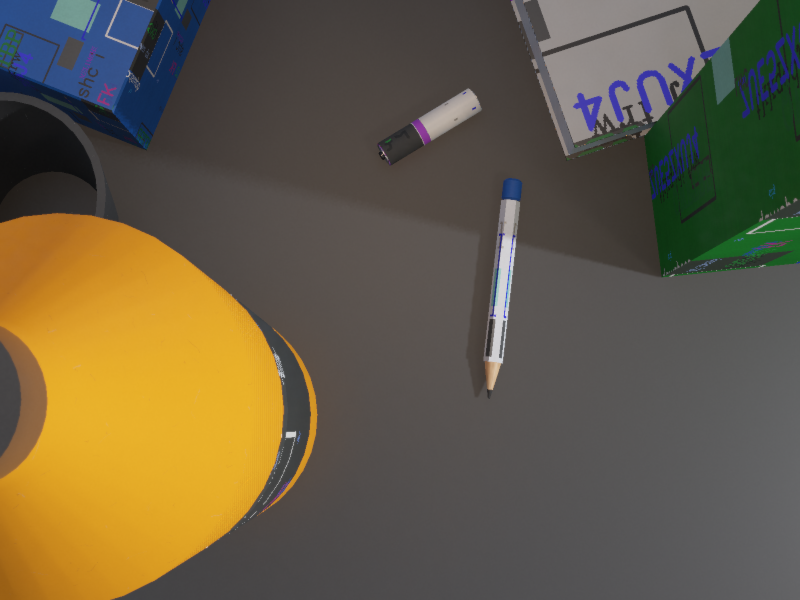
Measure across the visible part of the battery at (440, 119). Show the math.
Real size ≈ 4.6 cm
Endpoints: (380, 156), (476, 98)
Size in the image = √((476 - 380)² + (156 - 98)²) = 112 px
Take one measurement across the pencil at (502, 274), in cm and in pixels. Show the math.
Real size ≈ 8.9 cm
Endpoints: (488, 398), (513, 178)
Size in the image = √((513 - 488)² + (398 - 178)²) = 221 px
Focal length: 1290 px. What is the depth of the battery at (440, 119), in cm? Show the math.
Distance from the camera = focal length · real size / size in the image = 1290 · 4.6 / 112 = 53.0 cm
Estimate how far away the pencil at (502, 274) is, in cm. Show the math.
Distance from the camera = focal length · real size / size in the image = 1290 · 8.9 / 221 = 52.0 cm
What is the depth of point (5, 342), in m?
0.214
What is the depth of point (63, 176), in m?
0.525
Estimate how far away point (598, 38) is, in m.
0.509
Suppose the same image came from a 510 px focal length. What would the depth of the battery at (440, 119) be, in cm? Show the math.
Distance from the camera = focal length · real size / size in the image = 510 · 4.6 / 112 = 20.9 cm
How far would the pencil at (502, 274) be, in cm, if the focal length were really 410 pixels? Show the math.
Distance from the camera = focal length · real size / size in the image = 410 · 8.9 / 221 = 16.5 cm
